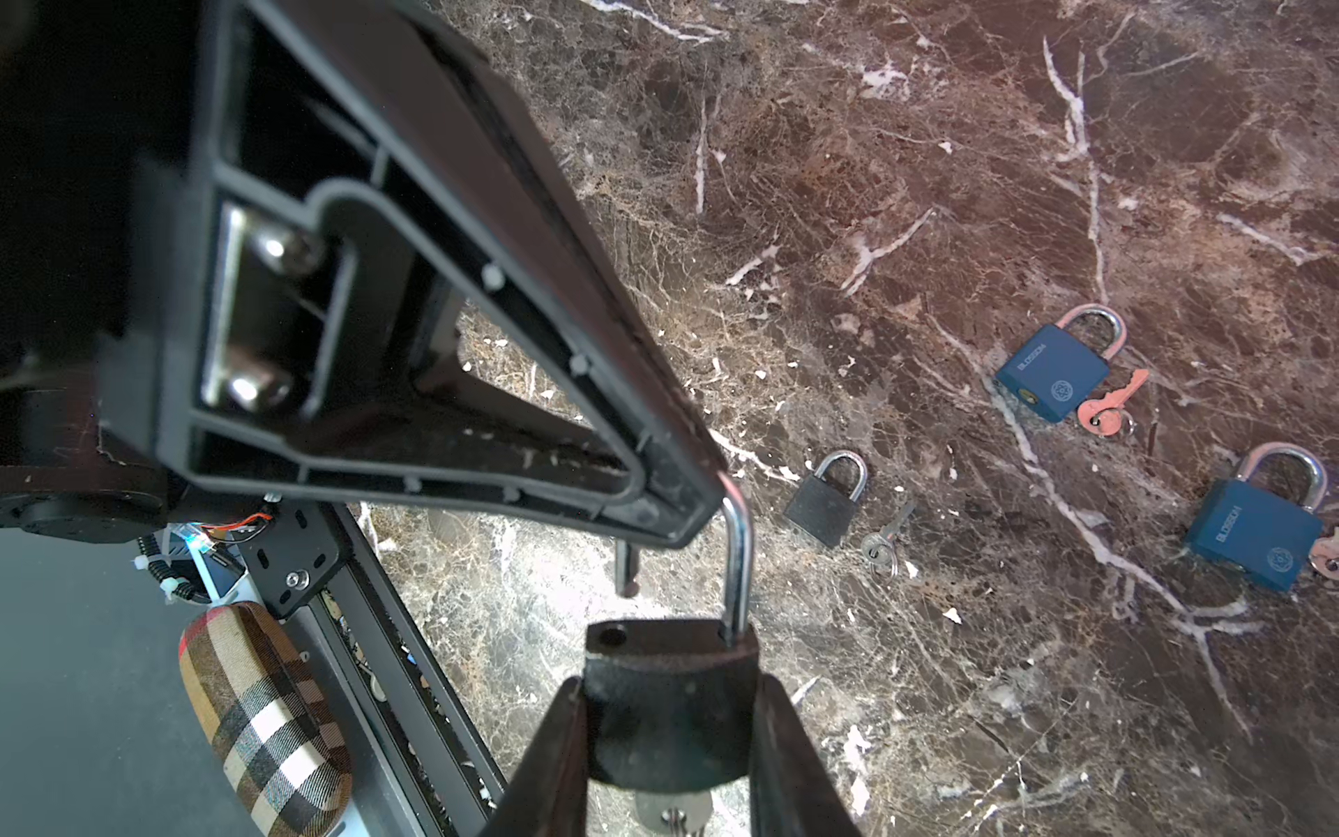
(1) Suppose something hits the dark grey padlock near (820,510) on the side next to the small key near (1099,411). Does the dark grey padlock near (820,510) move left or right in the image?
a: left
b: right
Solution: a: left
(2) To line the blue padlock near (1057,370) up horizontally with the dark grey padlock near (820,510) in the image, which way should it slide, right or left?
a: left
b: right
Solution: a: left
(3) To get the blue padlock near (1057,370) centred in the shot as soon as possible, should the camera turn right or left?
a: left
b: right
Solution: b: right
